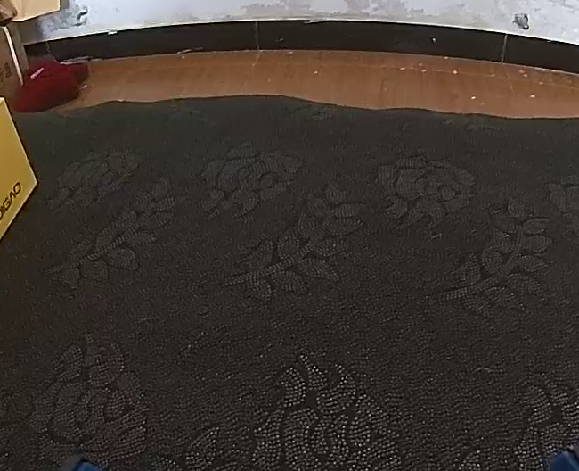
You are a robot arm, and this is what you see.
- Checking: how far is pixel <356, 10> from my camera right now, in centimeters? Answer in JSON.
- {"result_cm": 161}
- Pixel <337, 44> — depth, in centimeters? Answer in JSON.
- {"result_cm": 169}
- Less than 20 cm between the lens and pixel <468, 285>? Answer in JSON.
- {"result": false}
